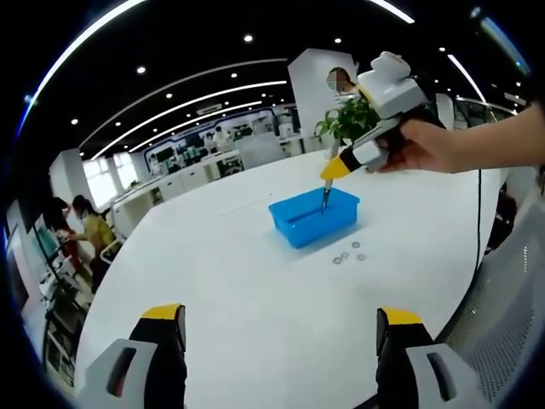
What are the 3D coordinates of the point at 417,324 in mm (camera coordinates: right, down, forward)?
(73, 56, 63)

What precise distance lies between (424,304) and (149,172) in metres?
6.48

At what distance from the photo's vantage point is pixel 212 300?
0.863 feet

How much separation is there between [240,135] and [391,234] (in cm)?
517.8

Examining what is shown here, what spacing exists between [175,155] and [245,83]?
286.4cm

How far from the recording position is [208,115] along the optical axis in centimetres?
428.0

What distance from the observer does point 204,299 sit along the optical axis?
0.871 ft

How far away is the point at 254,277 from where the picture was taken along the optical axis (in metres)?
0.29

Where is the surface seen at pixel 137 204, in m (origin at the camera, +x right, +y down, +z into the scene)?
(-2.588, -0.288, 2.442)

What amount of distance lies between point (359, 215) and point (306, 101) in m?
3.51

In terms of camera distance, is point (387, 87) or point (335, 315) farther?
point (335, 315)

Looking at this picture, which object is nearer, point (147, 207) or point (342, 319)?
point (342, 319)

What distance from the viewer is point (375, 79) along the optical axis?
0.13 m

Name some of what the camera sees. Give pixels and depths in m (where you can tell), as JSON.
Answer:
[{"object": "thin metal tweezers", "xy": [325, 197], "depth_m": 0.276}, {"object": "blue rectangular plastic container", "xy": [313, 218]}, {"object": "green leafy potted plant", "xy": [349, 123], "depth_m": 0.626}]

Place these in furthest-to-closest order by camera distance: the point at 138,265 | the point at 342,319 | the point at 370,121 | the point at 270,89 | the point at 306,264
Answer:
the point at 270,89, the point at 370,121, the point at 138,265, the point at 306,264, the point at 342,319

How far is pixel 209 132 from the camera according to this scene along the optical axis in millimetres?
4470

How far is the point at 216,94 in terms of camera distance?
3.54 m

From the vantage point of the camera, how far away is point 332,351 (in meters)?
0.16
